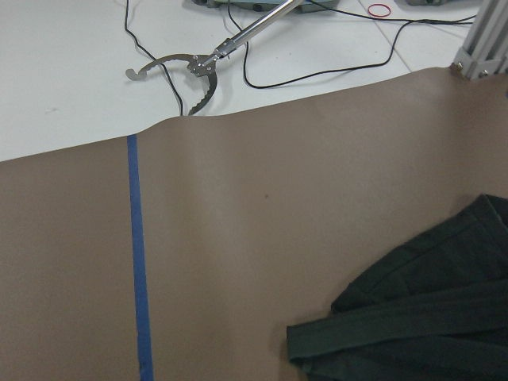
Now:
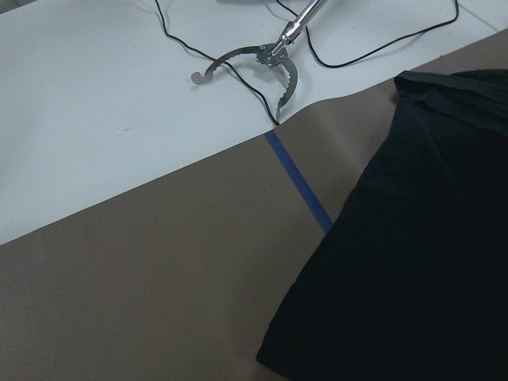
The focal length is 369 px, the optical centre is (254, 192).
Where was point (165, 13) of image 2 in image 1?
[133, 9]
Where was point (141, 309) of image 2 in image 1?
out of view
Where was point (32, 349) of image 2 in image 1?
out of view
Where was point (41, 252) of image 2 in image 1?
out of view
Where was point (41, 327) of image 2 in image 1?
out of view
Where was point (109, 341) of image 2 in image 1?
out of view
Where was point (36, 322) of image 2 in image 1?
out of view
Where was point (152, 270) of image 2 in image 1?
out of view
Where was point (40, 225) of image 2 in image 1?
out of view
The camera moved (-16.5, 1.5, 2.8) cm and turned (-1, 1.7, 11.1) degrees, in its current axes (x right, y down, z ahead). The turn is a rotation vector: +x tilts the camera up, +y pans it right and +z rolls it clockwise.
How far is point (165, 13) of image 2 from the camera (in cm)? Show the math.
Same point in image 1: (133, 9)
Lens distortion: small
With the camera's turn undone = (133, 9) rotated by (1, -1.7, -11.1) degrees = (85, 27)
Shift in x = 85 - 165 = -80 px
Pixels from centre = 85 - 254 = -169 px
Depth = (focal length * move right - pixels from centre * move ahead) / shift = (369 * (-16.5) - (-169) * 2.8) / (-80) = (-6088.5 - (-473.2)) / (-80) = -5615.3 / (-80) = 70.2 cm
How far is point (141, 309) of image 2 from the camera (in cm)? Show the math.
Same point in image 1: out of view, so can't triangulate
Depth by eye ≈ 28.8 cm
